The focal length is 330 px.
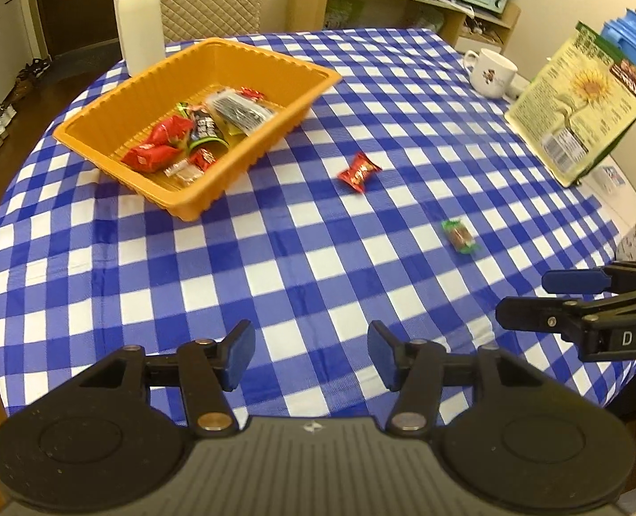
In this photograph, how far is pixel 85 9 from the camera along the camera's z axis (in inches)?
63.17

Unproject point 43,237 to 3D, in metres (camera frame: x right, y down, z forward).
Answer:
(-0.275, -0.018, 0.248)

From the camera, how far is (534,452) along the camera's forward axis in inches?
1.73

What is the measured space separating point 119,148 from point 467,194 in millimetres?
420

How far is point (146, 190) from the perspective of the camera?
0.22 m

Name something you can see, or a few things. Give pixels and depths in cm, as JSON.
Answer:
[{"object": "green candy", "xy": [460, 237], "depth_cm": 30.8}, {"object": "box", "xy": [578, 107], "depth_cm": 37.4}, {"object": "mug", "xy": [491, 74], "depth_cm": 49.5}, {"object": "red candy", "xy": [358, 173], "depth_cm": 33.3}, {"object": "checked tabletop", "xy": [320, 297], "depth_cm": 27.0}, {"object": "white bottle", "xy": [139, 21], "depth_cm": 33.8}]

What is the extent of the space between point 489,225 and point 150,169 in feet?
1.22

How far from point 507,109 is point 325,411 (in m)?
0.63

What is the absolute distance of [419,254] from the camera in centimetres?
30.7

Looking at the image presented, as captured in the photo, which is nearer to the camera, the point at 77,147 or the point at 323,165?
the point at 77,147

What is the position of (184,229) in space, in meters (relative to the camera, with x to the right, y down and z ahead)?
(-0.121, -0.025, 0.284)

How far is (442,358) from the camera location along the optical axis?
88 millimetres

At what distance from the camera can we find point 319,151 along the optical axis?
36.1 centimetres

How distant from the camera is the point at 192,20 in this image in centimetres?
91.1

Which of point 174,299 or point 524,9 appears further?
point 524,9

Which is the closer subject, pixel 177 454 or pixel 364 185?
pixel 177 454

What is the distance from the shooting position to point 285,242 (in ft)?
0.96

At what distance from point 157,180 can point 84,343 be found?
0.18 metres
